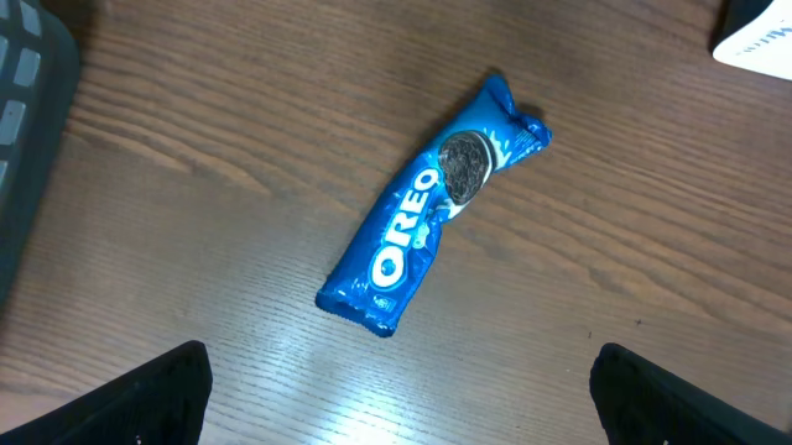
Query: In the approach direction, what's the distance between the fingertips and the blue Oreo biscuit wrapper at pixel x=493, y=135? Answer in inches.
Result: About 7.4 inches along the axis.
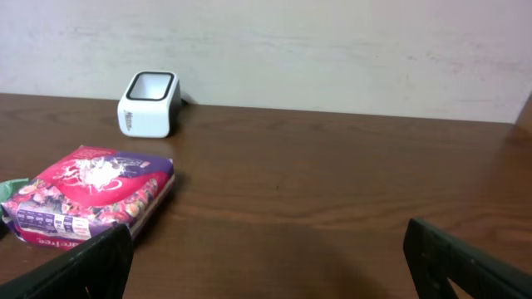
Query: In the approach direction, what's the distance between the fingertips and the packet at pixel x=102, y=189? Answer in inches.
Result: About 6.3 inches along the axis.
